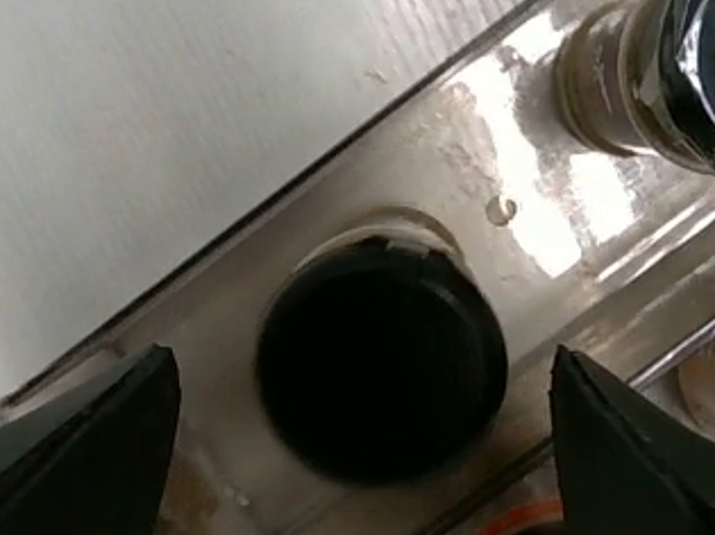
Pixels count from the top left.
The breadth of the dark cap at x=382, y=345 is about 38 mm.
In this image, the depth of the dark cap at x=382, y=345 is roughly 138 mm.
